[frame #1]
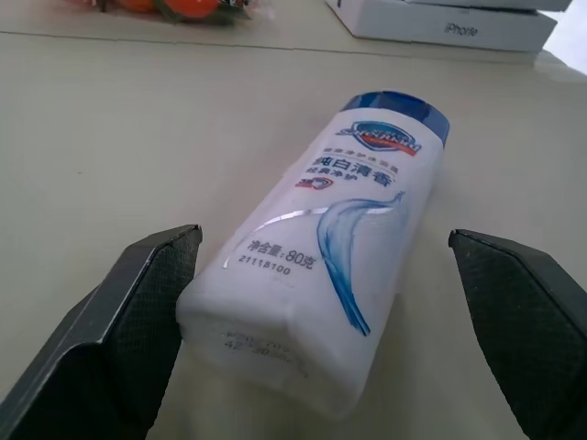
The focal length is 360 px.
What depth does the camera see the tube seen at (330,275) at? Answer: 2.9 in.
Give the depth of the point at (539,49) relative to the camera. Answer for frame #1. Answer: 13.8 in.
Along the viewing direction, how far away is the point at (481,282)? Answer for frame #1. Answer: 3.3 in.
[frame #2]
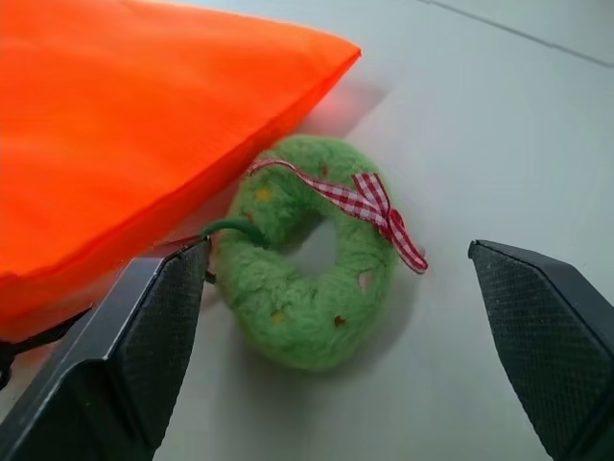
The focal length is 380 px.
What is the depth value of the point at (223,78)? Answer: 5.8 in.
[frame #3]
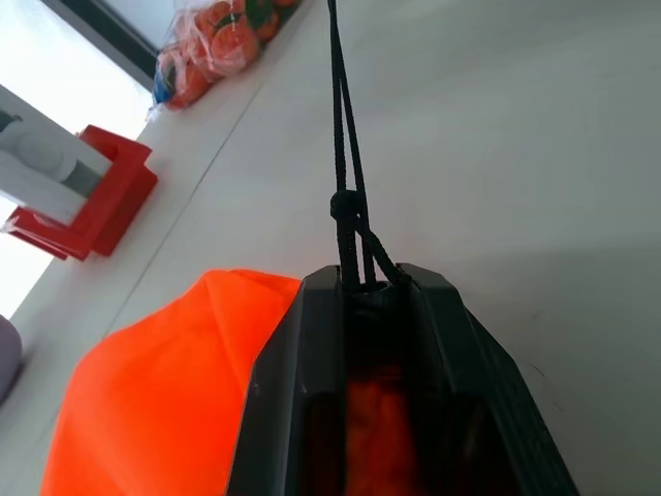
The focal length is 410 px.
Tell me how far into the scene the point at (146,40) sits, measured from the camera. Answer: 35.1 in.
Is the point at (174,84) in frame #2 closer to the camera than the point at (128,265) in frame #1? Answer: No.
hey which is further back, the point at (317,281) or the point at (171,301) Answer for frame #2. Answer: The point at (317,281).
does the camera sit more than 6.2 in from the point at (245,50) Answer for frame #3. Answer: Yes.
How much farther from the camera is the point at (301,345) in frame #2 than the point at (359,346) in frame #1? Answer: 1.2 in.
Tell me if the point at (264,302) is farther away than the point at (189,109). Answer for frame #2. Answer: No.
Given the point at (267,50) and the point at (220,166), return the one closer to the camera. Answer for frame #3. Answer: The point at (220,166).
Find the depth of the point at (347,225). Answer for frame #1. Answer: 3.5 in.
